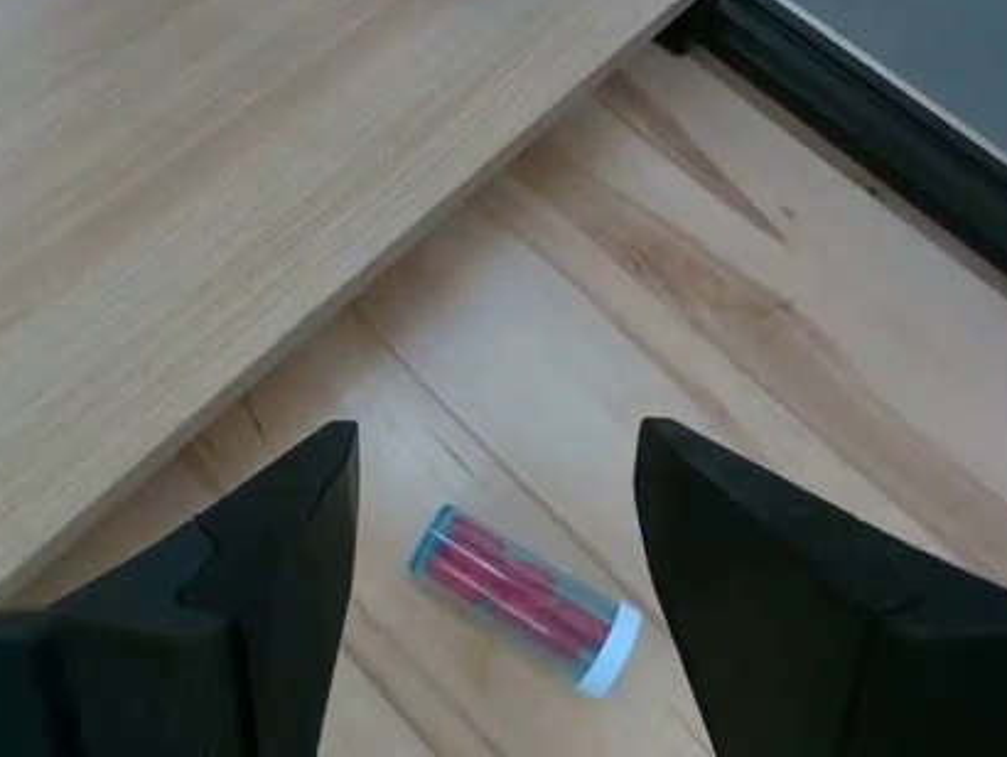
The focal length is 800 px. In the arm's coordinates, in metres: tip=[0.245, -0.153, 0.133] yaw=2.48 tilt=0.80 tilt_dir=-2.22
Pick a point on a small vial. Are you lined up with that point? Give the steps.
Small vial: at (558, 618)
Spot straight below the gripper: (471, 578)
Offset right in the picture ≈ 0.024 m
Offset up in the picture ≈ -0.011 m
Picture right, in the arm's axes = (cos(yaw), sin(yaw)) = (cos(2.48), sin(2.48)) = (-0.789, 0.614)
Picture up, in the arm's axes = (-sin(yaw), cos(yaw)) = (-0.614, -0.789)
Move = offset right × picture right + offset up × picture up = 0.024 × (-0.789, 0.614) + (-0.011) × (-0.614, -0.789) = (-0.012, 0.023) m
Goal = tip + move = (0.245, -0.153) + (-0.012, 0.023) = (0.233, -0.130) m
Length of the move = √((-0.012)² + 0.023²) = 0.026 m
Lined up (within 0.02 m)? 0.026 ≥ 0.02, so no
